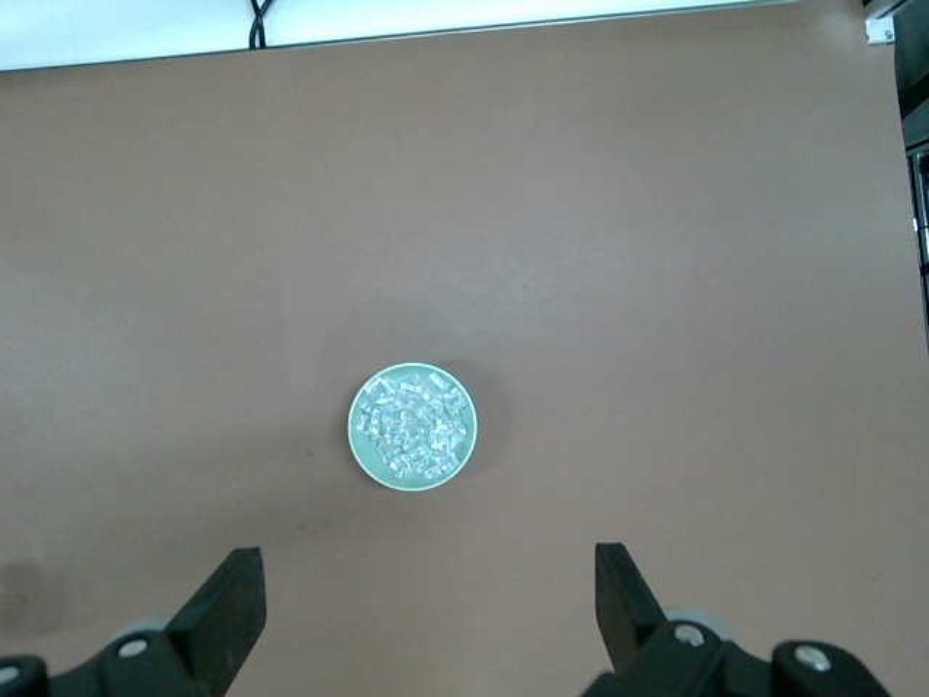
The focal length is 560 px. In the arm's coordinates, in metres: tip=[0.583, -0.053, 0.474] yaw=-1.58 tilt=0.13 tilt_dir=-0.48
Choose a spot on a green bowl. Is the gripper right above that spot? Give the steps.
Green bowl: pixel (366, 453)
Spot straight below the gripper: (429, 408)
Error right in the image ≈ -0.067 m
Error up in the image ≈ -0.048 m
Image right, in the arm's axes = (cos(yaw), sin(yaw)) = (cos(-1.58), sin(-1.58)) = (-0.009, -1.000)
Image up, in the arm's axes = (-sin(yaw), cos(yaw)) = (1.000, -0.009)
Move = error right × image right + error up × image up = -0.067 × (-0.009, -1.000) + (-0.048) × (1.000, -0.009) = (-0.047, 0.067) m
Goal = tip + move = (0.583, -0.053) + (-0.047, 0.067) = (0.536, 0.014) m
Distance to move = √((-0.047)² + 0.067²) = 0.082 m
Lined up (within 0.02 m)? 0.082 ≥ 0.02, so no
